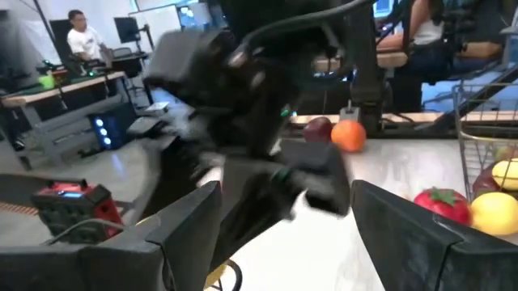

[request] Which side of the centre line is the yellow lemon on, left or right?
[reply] Right
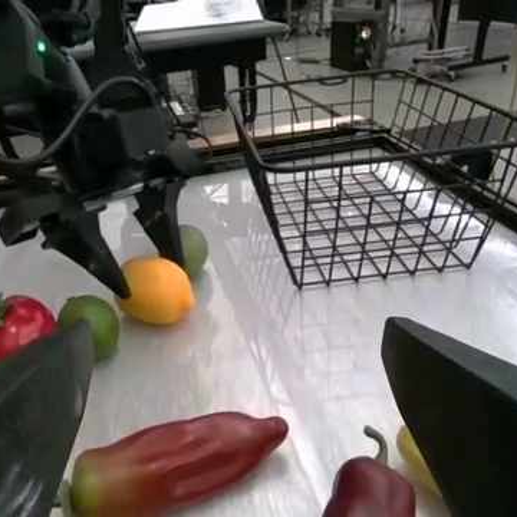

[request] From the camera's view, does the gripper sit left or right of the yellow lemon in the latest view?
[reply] Right
